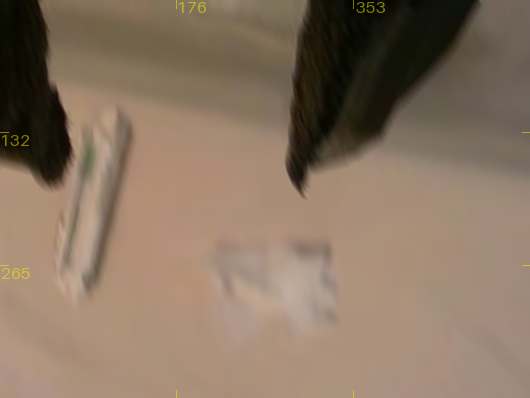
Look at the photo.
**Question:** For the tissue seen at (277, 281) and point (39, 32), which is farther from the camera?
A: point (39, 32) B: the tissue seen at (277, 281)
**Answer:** B

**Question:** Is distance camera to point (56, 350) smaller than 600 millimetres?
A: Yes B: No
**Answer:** A

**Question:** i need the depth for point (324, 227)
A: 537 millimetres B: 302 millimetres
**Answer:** B

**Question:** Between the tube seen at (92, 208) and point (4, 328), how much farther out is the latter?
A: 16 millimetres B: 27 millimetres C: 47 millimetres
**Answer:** C

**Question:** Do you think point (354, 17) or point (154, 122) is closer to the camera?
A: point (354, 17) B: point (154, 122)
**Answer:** A

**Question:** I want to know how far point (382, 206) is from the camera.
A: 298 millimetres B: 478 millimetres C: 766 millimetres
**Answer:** A

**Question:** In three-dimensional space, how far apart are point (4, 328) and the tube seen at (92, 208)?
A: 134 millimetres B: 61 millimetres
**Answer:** A

